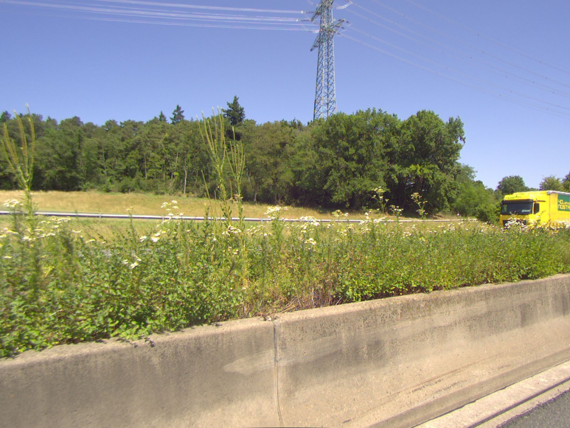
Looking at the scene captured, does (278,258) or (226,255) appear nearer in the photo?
(226,255)

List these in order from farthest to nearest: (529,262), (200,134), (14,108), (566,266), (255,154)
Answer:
1. (255,154)
2. (566,266)
3. (529,262)
4. (200,134)
5. (14,108)

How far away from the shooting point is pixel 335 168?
191ft

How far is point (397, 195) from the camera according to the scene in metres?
70.7

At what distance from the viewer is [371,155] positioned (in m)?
58.2

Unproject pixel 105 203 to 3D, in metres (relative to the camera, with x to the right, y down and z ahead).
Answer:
(-34.82, -2.03, 68.57)

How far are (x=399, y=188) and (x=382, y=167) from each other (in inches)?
565

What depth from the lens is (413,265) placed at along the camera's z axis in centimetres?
330

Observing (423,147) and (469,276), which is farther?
(423,147)

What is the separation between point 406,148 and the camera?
62.7m

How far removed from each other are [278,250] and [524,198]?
1233 inches

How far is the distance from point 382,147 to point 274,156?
68.7 feet

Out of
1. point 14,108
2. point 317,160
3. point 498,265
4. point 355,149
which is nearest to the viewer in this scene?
point 14,108

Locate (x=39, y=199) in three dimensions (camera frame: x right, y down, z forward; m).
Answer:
(-50.64, -2.94, 73.12)

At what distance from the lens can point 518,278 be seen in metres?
3.88

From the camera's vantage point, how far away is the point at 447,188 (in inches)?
2203

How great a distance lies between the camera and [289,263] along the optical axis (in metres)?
4.26

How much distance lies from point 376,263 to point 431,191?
64305mm

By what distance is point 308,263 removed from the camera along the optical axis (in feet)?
12.9

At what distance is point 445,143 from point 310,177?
25.8 metres

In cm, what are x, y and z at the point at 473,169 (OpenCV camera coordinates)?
(4267, -959, 7862)

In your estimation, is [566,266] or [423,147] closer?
[566,266]

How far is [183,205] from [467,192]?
5403 cm
